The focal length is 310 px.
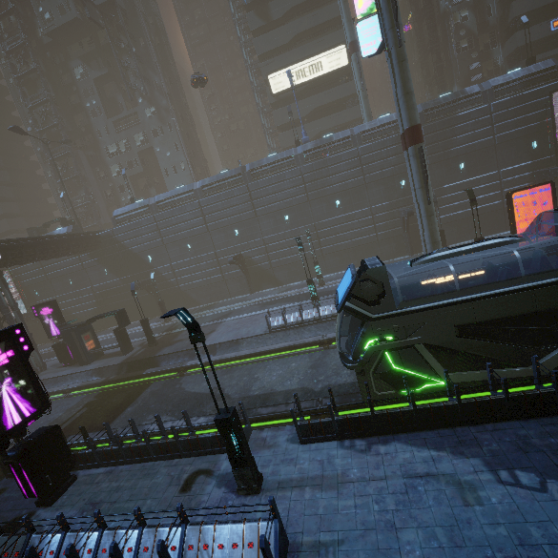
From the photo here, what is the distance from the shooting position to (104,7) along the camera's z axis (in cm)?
4346

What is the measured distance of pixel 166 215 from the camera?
118 ft

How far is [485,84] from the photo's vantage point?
1132 inches

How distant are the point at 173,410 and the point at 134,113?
49.2 metres

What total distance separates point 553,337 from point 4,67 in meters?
75.4

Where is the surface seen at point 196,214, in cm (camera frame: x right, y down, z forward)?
(-941, -741, 3525)

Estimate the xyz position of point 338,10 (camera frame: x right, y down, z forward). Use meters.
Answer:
(7.32, -33.07, 38.42)

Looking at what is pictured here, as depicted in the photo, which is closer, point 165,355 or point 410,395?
point 410,395

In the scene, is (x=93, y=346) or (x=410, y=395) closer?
(x=410, y=395)

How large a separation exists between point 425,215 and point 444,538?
17.3 metres

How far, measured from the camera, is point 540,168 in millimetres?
28587

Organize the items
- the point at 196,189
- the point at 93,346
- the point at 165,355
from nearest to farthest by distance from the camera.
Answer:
the point at 165,355 → the point at 93,346 → the point at 196,189

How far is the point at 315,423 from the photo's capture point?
9.46 metres

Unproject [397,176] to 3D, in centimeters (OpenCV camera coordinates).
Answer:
(1193, -1025, 3097)

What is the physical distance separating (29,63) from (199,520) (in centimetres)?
6714

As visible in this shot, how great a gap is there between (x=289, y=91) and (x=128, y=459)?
44.3 meters

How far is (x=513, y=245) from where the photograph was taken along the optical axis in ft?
63.4

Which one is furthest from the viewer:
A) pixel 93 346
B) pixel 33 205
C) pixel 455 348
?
pixel 33 205

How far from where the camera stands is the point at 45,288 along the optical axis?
41510mm

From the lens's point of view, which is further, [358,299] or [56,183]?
[56,183]

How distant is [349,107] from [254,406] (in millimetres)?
41354

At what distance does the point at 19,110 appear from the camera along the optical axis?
5148cm

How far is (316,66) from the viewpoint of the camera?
39.6 metres
